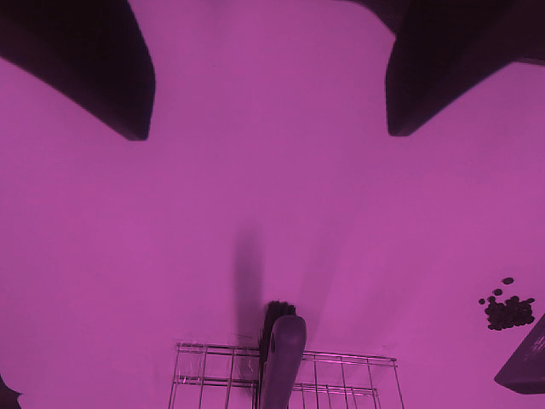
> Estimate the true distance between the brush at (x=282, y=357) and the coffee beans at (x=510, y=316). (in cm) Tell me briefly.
My estimate is 26.2 cm.
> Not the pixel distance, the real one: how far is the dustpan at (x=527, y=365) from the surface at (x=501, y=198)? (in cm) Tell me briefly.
That's roughly 22.5 cm.
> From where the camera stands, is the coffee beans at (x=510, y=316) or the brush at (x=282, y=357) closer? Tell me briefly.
The brush, it seems.
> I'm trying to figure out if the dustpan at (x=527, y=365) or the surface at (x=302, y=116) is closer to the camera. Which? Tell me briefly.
The surface at (x=302, y=116) is nearer the lens.
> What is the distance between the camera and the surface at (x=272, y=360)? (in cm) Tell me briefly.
About 34.9 cm from the camera.
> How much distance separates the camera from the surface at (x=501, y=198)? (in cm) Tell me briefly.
Its depth is about 41.0 cm.
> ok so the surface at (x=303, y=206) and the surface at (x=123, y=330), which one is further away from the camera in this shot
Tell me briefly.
The surface at (x=123, y=330), it's more distant.
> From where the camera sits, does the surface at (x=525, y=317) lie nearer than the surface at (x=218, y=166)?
No.
